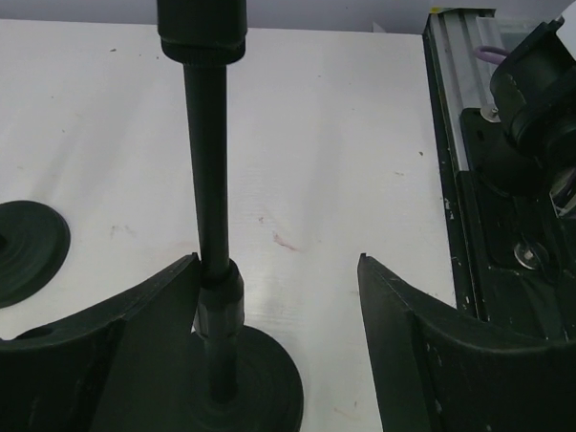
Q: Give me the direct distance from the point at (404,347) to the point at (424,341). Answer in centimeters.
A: 1.4 cm.
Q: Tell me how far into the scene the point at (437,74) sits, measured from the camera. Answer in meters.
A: 0.491 m.
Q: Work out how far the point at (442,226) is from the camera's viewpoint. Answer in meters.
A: 0.362 m.
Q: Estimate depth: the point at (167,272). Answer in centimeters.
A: 12.4 cm.
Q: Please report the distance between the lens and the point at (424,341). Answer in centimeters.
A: 7.4 cm.
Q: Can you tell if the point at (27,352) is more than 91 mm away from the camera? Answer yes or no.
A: No.
